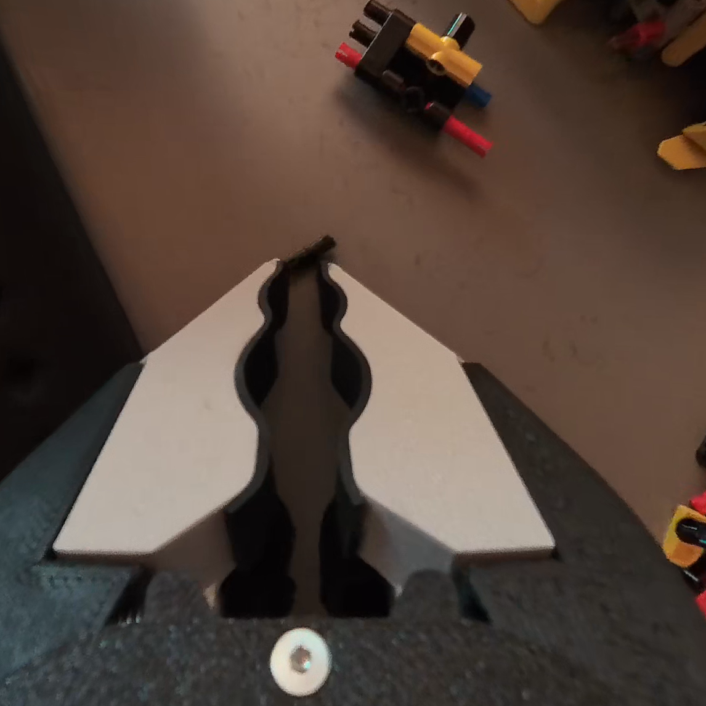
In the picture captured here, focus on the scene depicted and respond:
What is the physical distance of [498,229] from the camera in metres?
0.162

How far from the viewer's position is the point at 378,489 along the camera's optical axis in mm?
73

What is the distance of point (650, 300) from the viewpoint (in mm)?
168

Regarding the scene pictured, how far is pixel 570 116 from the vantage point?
0.168 m

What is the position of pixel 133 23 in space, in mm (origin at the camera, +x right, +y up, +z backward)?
(-71, 106, -146)

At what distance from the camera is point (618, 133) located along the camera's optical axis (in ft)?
0.557

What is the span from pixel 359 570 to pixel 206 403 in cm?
8.8

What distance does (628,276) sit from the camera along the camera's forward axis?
16.8 cm

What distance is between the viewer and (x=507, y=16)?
0.545 feet

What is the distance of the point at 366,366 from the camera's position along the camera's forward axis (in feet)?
0.313

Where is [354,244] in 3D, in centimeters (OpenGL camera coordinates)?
(0.0, 3.5, -15.5)

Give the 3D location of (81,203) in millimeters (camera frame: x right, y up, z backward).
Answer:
(-83, 46, -141)

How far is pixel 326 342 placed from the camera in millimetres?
152
